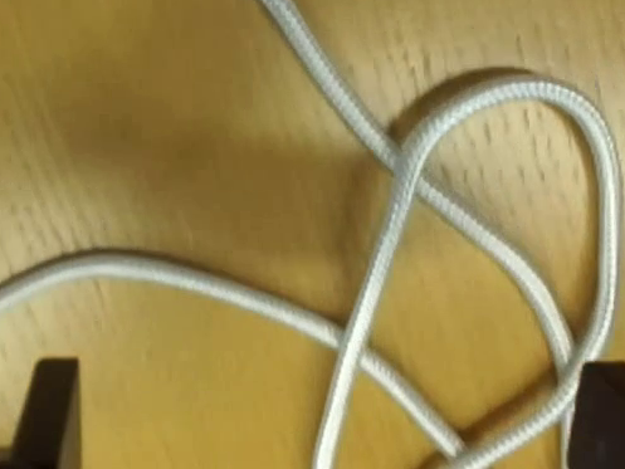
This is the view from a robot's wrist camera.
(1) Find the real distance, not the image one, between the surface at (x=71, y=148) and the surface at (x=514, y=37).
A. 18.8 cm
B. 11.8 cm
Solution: B
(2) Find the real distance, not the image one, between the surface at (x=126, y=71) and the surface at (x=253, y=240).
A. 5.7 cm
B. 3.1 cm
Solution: A
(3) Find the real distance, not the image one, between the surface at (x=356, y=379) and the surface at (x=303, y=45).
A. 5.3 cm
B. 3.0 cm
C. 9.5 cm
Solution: C
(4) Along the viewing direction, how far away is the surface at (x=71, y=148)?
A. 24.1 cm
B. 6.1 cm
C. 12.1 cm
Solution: A
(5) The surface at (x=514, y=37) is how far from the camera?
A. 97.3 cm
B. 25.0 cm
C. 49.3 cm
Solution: B
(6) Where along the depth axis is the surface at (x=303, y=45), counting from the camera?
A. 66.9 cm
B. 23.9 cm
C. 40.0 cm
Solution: B
